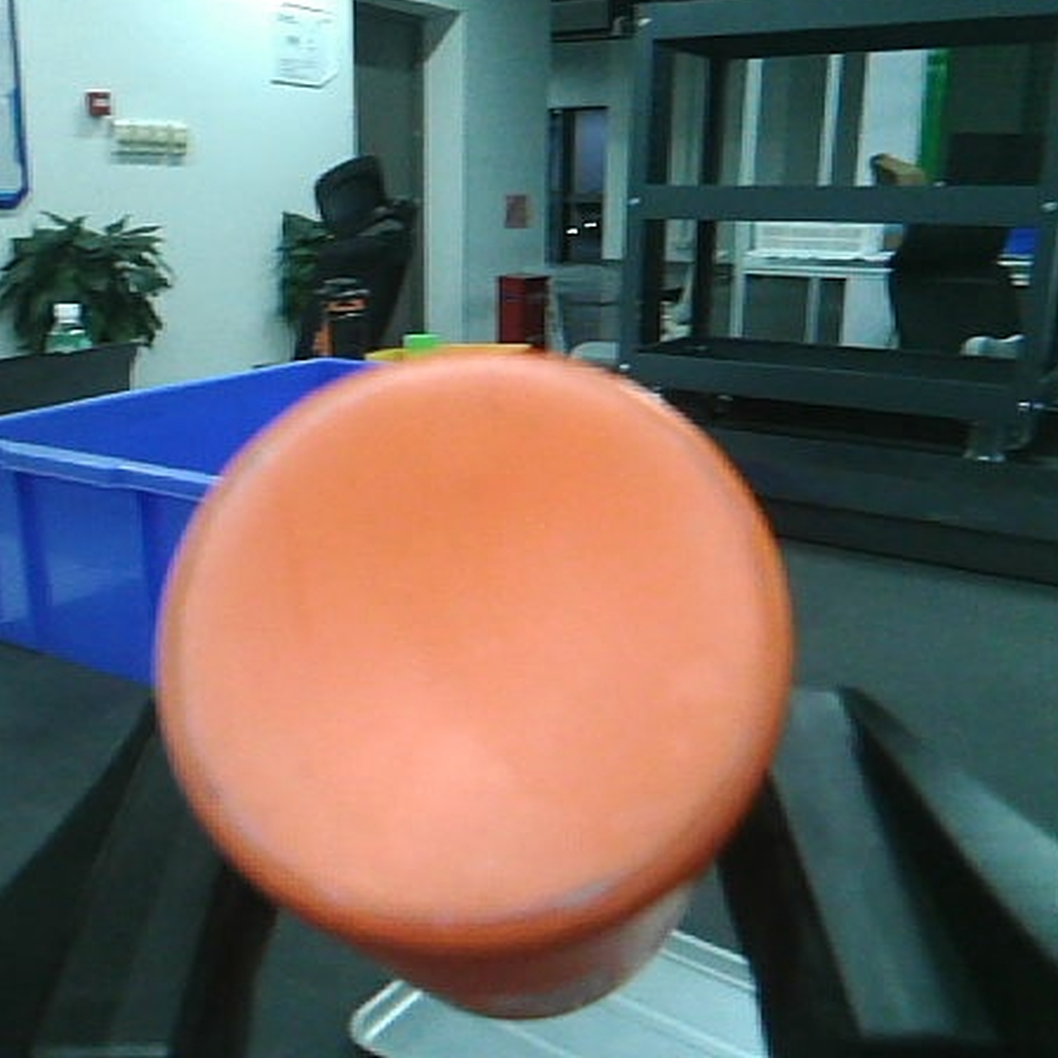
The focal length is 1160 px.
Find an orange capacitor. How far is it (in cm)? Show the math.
Pixel: (472, 670)
Endpoints: (205, 501), (747, 812)
Size in pixels = √((747 − 205)² + (812 − 501)²) = 625 px
Real size ≈ 4.8 cm
Distance from the camera = focal length × real size / size in pixels = 1160 × 4.8 / 625 = 8.9 cm
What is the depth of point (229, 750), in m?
0.08
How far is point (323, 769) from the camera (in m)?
0.08
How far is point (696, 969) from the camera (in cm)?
55.9
